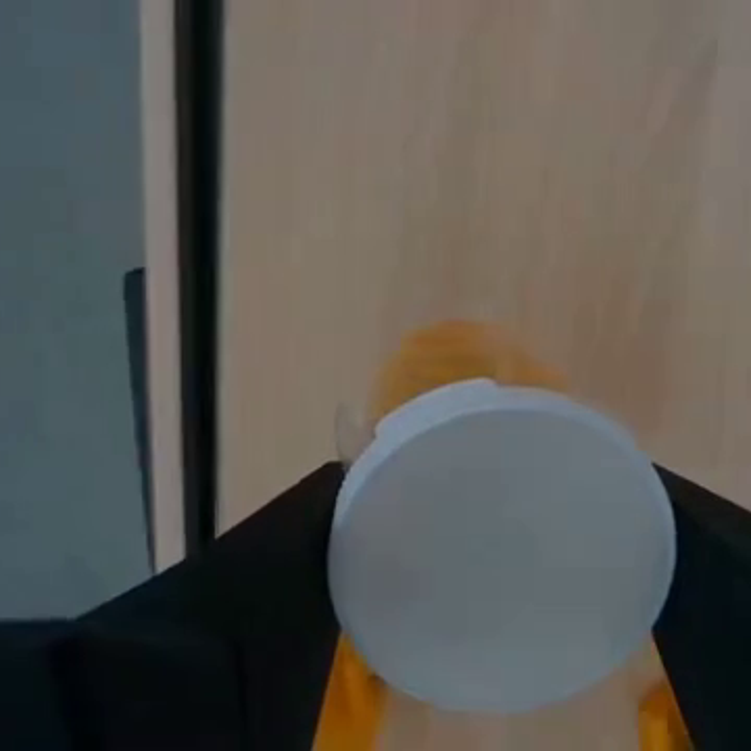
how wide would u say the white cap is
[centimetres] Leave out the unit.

4.2

